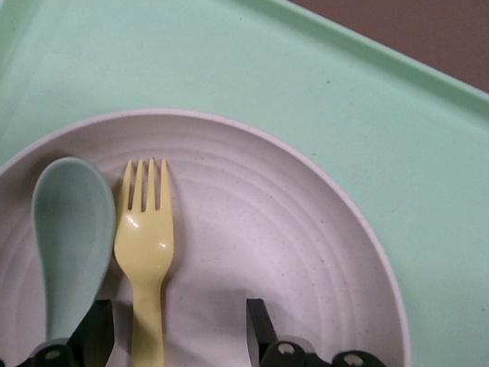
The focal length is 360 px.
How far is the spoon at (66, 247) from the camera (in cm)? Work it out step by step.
Physical span ≈ 3.4 cm
Edge pixels: (38, 251), (112, 242)
Span in pixels = √((112 - 38)² + (251 - 242)²) = 75 px
Depth = focal length · physical span / span in pixels = 360 · 3.4 / 75 = 16.3 cm
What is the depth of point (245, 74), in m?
0.175
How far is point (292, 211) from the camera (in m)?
0.161
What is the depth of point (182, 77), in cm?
17.6
